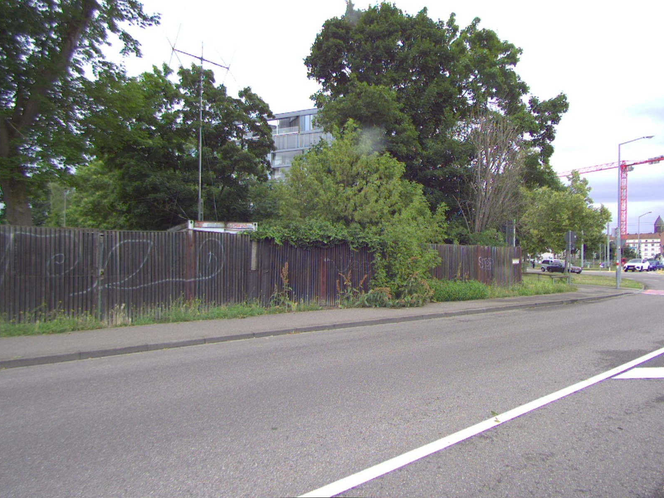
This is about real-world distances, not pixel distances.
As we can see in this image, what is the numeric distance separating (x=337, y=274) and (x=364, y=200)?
4.14 meters

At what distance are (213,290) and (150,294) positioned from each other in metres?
1.49

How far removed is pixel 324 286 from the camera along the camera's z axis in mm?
12408

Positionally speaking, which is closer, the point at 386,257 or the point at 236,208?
the point at 386,257

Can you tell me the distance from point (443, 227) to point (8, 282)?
1418 cm

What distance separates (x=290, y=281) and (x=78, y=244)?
5.30m

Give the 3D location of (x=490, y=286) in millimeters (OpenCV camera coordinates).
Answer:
(6628, 1507, 17132)

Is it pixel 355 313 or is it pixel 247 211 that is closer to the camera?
pixel 355 313

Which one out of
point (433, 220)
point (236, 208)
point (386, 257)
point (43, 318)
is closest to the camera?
point (43, 318)

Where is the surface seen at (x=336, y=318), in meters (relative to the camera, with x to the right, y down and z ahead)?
(0.12, 1.57, 9.58)

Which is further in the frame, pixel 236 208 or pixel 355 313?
pixel 236 208

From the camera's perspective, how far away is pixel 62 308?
27.2 feet

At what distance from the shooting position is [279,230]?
11183mm

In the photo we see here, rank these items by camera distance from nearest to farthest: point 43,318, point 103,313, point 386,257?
point 43,318 < point 103,313 < point 386,257

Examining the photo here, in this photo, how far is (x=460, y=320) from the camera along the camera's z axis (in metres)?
10.1

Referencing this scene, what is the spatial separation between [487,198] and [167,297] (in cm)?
1512

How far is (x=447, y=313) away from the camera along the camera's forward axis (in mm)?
11306

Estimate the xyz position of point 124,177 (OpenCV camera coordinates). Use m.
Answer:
(-13.61, -4.52, 26.60)

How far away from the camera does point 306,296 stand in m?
11.9

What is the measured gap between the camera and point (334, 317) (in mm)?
9705

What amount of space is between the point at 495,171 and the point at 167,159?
21.8 m

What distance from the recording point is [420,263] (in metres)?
13.7

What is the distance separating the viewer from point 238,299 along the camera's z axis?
10649mm
